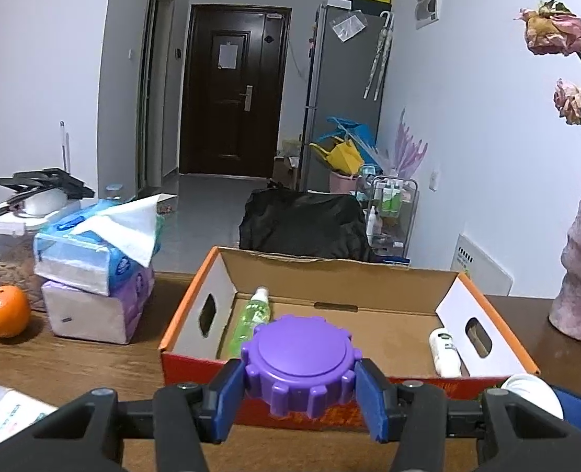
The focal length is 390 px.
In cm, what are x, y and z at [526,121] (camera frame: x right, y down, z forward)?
(75.0, -38.6, 105.6)

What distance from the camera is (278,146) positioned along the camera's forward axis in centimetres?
465.1

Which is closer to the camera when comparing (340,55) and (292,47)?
(340,55)

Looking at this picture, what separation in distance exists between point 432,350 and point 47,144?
9.227ft

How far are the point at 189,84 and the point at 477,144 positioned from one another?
3803 mm

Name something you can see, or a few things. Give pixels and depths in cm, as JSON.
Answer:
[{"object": "purple cap", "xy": [300, 365], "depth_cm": 14.5}]

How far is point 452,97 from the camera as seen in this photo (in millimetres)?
1624

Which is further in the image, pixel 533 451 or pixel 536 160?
pixel 536 160

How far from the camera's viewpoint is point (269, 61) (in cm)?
429.4

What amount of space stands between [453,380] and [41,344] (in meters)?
0.422

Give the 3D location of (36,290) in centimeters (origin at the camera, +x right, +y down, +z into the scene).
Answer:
(-31.6, 6.1, 40.9)

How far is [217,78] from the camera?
14.202ft

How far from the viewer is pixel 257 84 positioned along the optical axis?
438.5cm

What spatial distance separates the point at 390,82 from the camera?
8.628ft

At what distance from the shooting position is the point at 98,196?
2.523 m

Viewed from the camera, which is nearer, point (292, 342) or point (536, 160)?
point (292, 342)

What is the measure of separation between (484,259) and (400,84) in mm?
1571

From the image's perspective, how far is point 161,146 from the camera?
381.5cm
